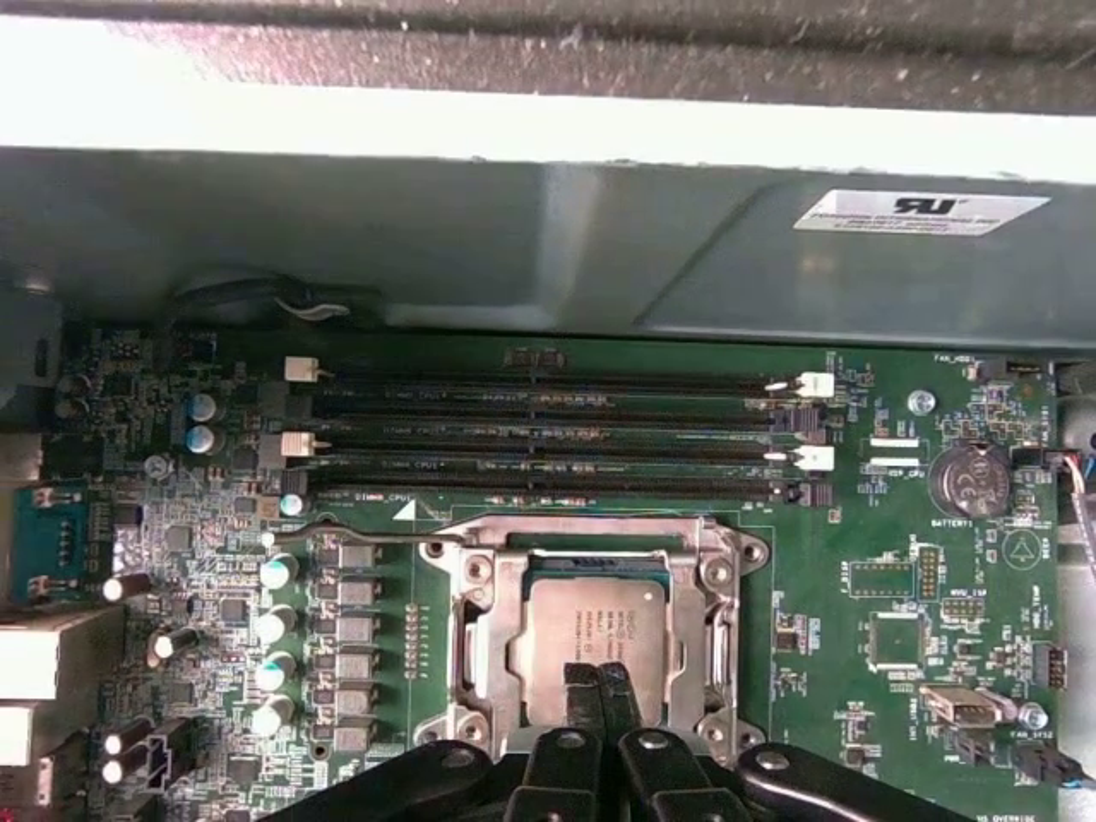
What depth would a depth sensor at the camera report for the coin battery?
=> Looks like 20.1 cm.
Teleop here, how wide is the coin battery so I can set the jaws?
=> Best guess: 2.3 cm.
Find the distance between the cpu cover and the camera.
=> Approximately 19.4 cm.
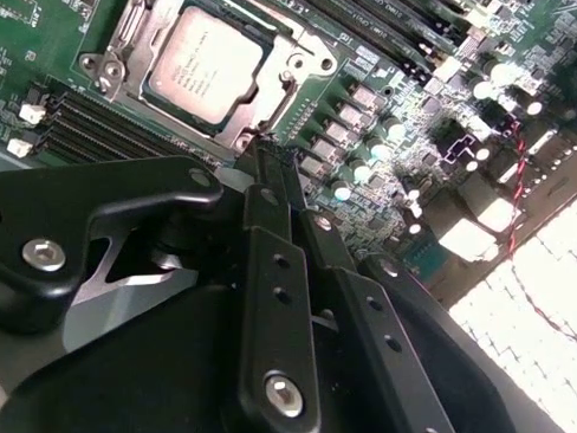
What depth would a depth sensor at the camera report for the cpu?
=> Looks like 20.7 cm.
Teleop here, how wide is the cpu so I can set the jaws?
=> Best guess: 4.1 cm.
